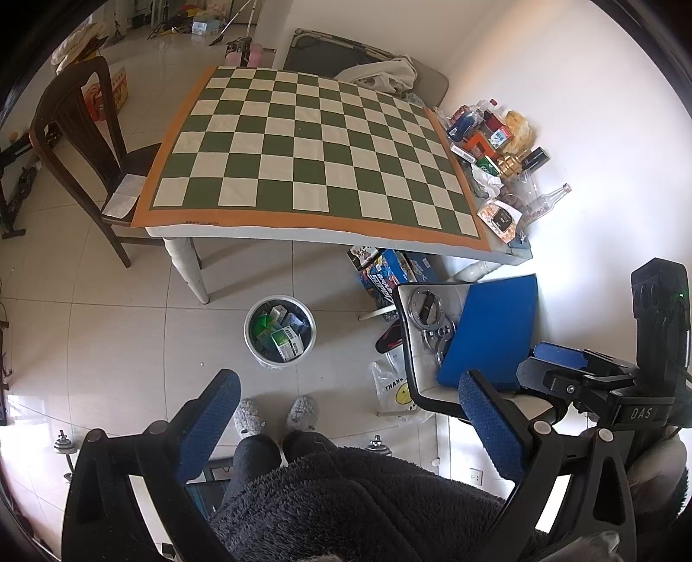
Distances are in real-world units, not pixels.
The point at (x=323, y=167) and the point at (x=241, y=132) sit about 0.233 m from each other.
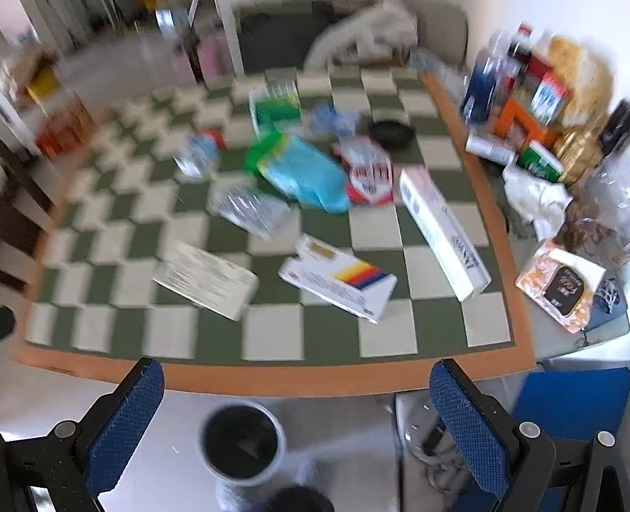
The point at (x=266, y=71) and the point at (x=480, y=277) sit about 1.281 m from each other.
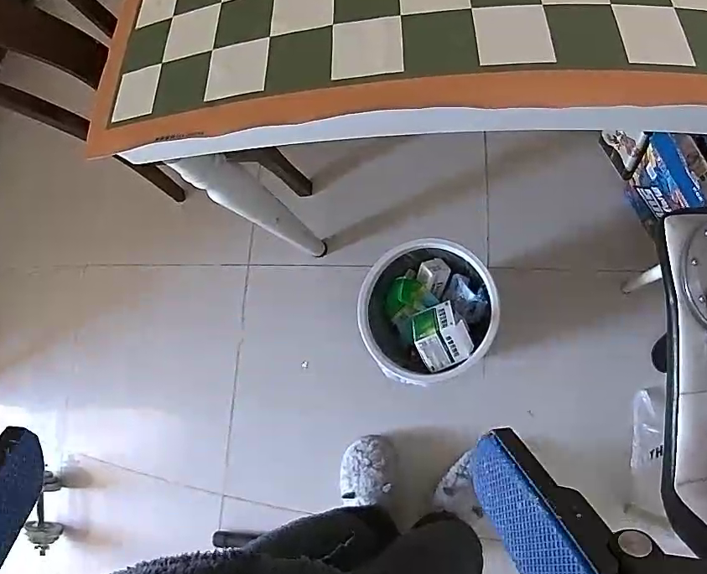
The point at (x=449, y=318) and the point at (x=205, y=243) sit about 0.774 m from each other.
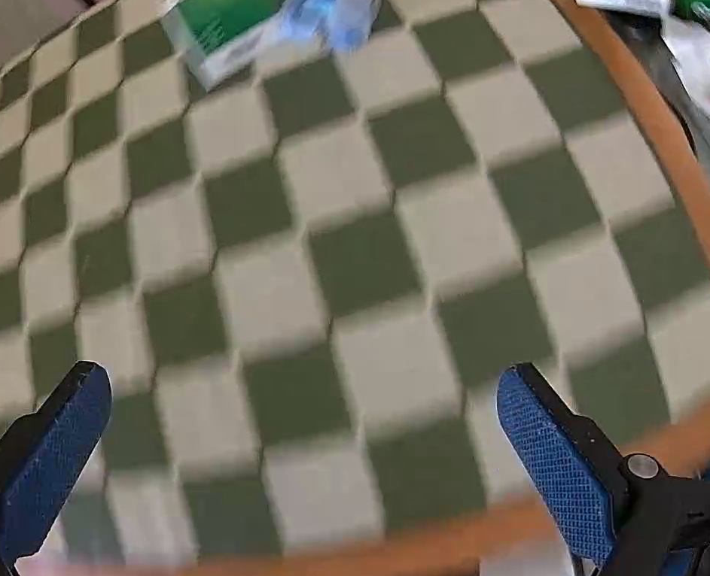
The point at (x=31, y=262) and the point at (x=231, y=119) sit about 0.263 m from each other.
